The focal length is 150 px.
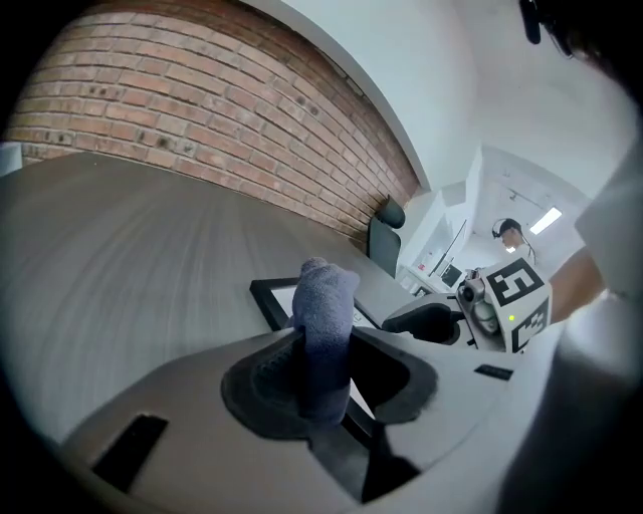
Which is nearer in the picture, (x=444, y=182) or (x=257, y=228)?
(x=257, y=228)

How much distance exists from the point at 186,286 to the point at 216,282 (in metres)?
0.032

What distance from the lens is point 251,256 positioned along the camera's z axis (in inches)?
8.73

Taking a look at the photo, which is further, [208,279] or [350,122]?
[350,122]

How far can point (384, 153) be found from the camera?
31.20 inches

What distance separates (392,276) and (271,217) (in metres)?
0.961

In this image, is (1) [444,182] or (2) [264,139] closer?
(2) [264,139]

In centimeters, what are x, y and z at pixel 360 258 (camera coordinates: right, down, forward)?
(13.9, 1.9, 58.6)

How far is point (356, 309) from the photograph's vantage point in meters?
0.228

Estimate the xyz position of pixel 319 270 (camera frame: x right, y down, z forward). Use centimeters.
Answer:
(-0.3, 1.0, 9.2)

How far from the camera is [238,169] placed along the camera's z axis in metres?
0.486

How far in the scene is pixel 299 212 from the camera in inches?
28.77

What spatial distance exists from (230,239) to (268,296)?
14.1 centimetres

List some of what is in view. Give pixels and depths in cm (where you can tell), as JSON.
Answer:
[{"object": "wad", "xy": [324, 331], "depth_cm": 7.7}, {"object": "brick wall", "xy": [201, 110]}]

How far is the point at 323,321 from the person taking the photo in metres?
0.078

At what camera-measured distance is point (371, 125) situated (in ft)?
2.132

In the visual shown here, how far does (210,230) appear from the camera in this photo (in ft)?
0.713

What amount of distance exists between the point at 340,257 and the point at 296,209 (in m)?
0.387
